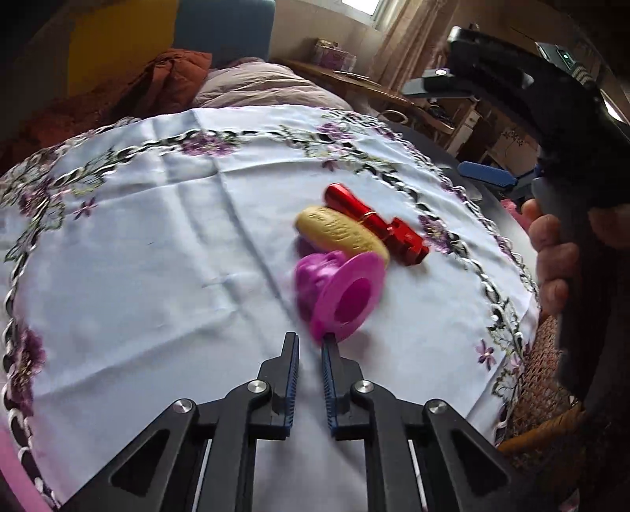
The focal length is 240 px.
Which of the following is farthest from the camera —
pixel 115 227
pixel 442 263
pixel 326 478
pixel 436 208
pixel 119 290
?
pixel 436 208

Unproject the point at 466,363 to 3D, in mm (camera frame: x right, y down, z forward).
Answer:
(125, 71, 155)

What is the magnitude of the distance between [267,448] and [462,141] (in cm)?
250.3

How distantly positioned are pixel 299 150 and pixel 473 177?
202mm

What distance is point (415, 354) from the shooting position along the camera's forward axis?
0.492ft

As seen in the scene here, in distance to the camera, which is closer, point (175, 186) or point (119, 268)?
point (119, 268)

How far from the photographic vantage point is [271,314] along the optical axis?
5.53 inches

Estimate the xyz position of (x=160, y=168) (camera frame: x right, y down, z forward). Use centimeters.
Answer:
(-14.7, -10.5, 18.8)

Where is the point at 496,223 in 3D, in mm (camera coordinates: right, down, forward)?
(362, -101, 360)

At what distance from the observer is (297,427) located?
0.346ft

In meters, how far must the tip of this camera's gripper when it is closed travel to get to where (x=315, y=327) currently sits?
0.009

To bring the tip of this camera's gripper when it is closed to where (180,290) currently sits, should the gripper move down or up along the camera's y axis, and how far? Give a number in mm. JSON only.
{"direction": "up", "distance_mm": 25}

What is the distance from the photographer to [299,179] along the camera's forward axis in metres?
0.233

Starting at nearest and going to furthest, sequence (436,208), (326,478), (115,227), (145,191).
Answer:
(326,478), (115,227), (145,191), (436,208)

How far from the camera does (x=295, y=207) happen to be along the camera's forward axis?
0.205 meters

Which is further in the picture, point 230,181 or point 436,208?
point 436,208

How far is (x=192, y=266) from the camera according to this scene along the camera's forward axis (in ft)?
0.470

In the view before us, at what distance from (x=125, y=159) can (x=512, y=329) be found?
0.462 metres

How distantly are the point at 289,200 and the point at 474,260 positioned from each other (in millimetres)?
225

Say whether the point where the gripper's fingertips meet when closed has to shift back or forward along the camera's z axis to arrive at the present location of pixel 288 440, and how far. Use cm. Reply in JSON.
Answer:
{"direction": "back", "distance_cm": 3.0}

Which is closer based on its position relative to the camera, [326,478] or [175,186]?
[326,478]

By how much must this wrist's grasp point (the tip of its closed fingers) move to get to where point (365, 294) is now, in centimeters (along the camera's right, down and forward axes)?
(3.1, -2.4, 0.0)

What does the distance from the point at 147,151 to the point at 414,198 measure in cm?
33.0

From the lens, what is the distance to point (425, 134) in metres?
1.559

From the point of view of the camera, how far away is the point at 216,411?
68 millimetres

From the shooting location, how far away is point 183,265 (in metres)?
0.142

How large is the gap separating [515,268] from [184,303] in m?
0.424
